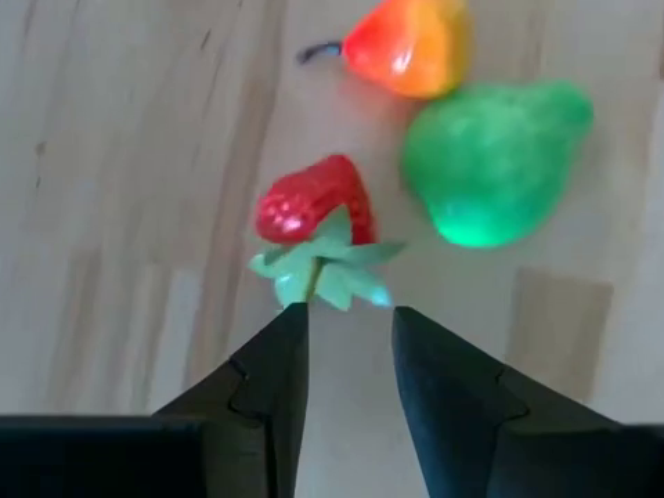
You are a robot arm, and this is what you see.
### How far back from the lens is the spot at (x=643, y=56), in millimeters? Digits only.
151

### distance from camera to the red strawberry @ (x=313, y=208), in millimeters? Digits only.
109

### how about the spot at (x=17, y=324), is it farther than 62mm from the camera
yes

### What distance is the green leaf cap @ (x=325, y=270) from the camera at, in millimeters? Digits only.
120

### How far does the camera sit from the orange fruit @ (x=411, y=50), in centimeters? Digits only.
12

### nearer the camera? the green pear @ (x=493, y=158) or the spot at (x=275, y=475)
spot at (x=275, y=475)

